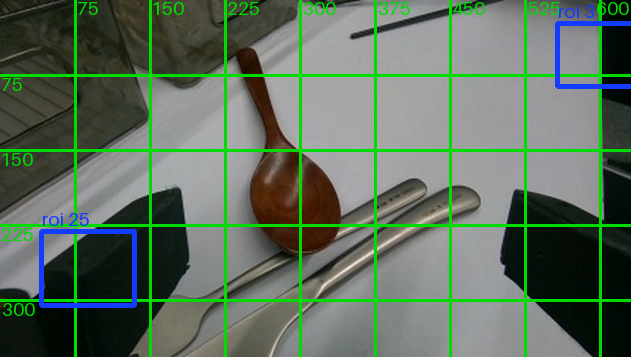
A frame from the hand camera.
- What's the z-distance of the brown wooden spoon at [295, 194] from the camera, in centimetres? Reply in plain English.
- Looks like 15.5 centimeters.
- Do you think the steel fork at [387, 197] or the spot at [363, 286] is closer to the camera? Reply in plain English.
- The spot at [363, 286], I think.
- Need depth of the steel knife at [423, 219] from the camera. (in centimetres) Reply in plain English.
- 16.8 centimeters or so.
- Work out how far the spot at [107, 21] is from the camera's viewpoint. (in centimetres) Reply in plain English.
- Maybe 15.6 centimeters.
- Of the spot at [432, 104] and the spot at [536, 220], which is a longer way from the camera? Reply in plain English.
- The spot at [432, 104] lies farther out.
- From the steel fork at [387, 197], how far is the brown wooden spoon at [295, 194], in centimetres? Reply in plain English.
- I'd say 5.5 centimeters.
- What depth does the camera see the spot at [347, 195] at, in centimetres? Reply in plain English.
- Roughly 18.0 centimeters.
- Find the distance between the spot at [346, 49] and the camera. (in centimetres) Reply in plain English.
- The spot at [346, 49] sits about 28.0 centimeters away.
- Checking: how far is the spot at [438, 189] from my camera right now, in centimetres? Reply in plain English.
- Estimated at 18.9 centimeters.
